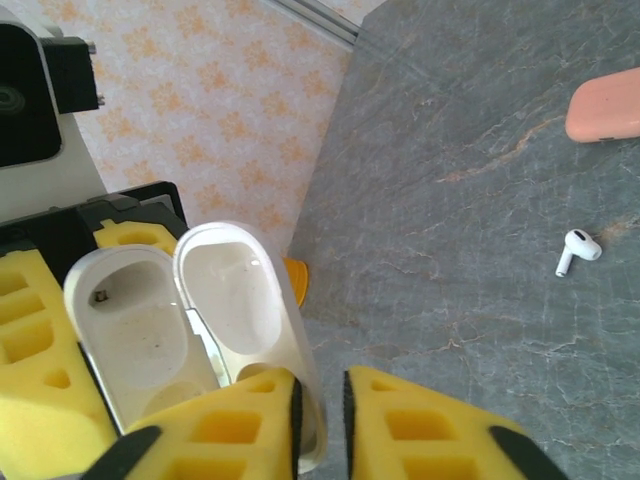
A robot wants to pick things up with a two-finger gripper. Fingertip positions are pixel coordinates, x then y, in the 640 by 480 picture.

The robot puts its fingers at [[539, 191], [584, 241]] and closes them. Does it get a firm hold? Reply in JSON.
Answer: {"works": false, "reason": "finger_hits_object"}

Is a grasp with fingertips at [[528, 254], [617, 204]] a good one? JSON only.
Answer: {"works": false, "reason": "slips"}

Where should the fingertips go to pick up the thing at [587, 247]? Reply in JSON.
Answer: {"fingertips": [[557, 225], [612, 281]]}

